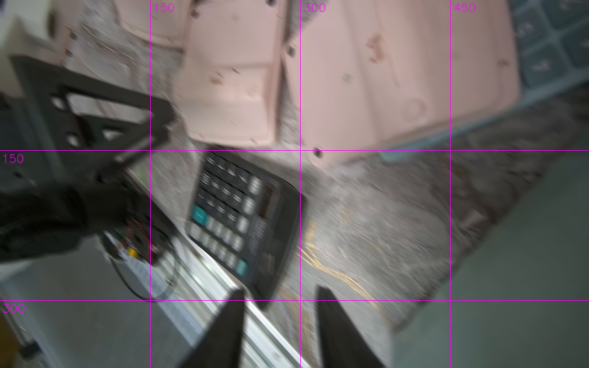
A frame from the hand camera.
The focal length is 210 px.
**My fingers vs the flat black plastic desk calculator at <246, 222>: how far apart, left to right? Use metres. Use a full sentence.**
The side offset from the fingertips to the flat black plastic desk calculator at <246, 222> works out to 0.04 metres left.

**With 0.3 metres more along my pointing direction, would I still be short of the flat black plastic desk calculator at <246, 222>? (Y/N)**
N

